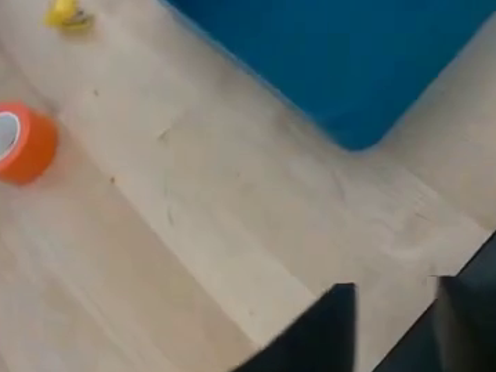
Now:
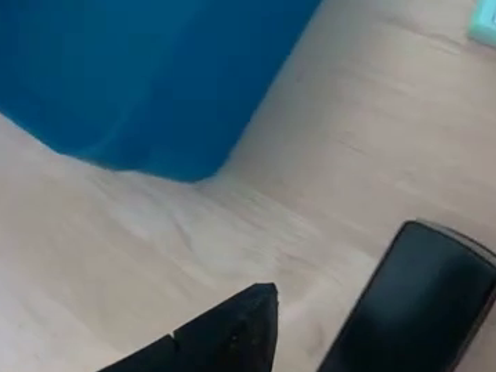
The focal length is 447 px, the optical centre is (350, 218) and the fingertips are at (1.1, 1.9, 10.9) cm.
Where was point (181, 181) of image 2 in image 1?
[343, 148]
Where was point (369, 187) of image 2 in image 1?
[485, 176]
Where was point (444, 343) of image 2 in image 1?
out of view
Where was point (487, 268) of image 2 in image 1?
out of view
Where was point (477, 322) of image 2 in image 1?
out of view
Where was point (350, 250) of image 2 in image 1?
[463, 217]
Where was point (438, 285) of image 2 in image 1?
out of view
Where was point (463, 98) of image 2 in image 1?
out of view
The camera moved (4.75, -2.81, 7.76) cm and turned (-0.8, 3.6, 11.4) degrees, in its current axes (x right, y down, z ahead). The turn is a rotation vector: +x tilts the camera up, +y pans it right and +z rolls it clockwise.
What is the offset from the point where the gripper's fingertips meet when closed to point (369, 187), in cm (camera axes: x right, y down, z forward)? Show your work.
Same point in image 1: (485, 176)
Lens distortion: small
With the camera's turn undone = (485, 176) rotated by (0.8, -3.6, -11.4) degrees = (444, 148)
Parallax in x = 444 - 369 = 75 px
Pixels from centre = 444 - 350 = 94 px
Depth = (focal length * move right - pixels from centre * move ahead) / parallax = (447 * 4.75 - 94 * 7.76) / 75 = (2123.25 - 729.44) / 75 = 1393.81 / 75 = 18.6 cm
Right of the camera = (x - centre x) * depth / focal length = (369 - 350) * 18.6 / 447 = 0.8 cm
Down from the camera = (y - centre y) * depth / focal length = (187 - 218) * 18.6 / 447 = -1.3 cm
From the fingertips = (right, down, depth) - fingertips = (0.8, -1.3, 18.6) - (1.1, 1.9, 10.9) = (-0.3, -3.2, 7.7) cm
Between the fingers? no
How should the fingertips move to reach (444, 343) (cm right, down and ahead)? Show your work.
Same point in image 1: out of view, so can't triangulate
Estimated depth ≈ 11.6 cm
Right of the camera = (x - centre x) * depth / focal length = (444 - 350) * 11.6 / 447 = 2.4 cm
Down from the camera = (y - centre y) * depth / focal length = (343 - 218) * 11.6 / 447 = 3.2 cm
From the fingertips = (right, down, depth) - fingertips = (2.4, 3.2, 11.6) - (1.1, 1.9, 10.9) = (1.3, 1.3, 0.7) cm
Between the fingers? maybe
